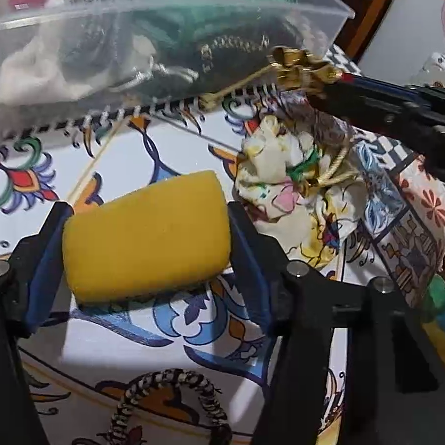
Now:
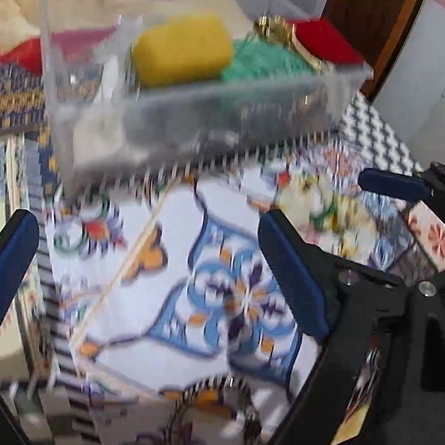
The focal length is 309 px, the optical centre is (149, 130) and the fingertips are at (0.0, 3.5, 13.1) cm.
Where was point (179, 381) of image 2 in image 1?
[121, 375]
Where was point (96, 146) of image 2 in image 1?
[25, 77]
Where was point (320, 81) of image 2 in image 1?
[294, 8]
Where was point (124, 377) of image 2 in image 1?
[52, 368]
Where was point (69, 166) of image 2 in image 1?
out of view
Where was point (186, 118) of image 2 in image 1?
[134, 39]
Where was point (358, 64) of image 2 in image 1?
[338, 4]
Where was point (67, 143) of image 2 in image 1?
out of view
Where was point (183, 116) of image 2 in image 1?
[130, 35]
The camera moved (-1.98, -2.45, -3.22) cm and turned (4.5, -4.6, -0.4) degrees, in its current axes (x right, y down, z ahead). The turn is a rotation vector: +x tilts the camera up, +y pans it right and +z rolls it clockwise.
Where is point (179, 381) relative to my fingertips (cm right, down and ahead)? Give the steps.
Match in image 1: (121, 375)
Lens distortion: too large to triangulate
Depth by eye ≈ 11.9 cm
Right of the camera ≈ 1.5 cm
Down from the camera ≈ 12.9 cm
Offset = (right, down, depth) − fingertips = (1.5, 12.9, 11.9) − (0.0, 3.5, 13.1) = (1.5, 9.4, -1.2) cm
Between the fingers? no
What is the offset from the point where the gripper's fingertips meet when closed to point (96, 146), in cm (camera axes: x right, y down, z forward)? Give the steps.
Match in image 1: (25, 77)
Lens distortion: too large to triangulate
Depth by eye ≈ 16.8 cm
Right of the camera = (x − centre x) × depth / focal length = (96 − 149) × 16.8 / 309 = -2.9 cm
Down from the camera = (y − centre y) × depth / focal length = (146 − 130) × 16.8 / 309 = 0.9 cm
Offset = (right, down, depth) − fingertips = (-2.9, 0.9, 16.8) − (0.0, 3.5, 13.1) = (-2.9, -2.6, 3.7) cm
Between the fingers? no
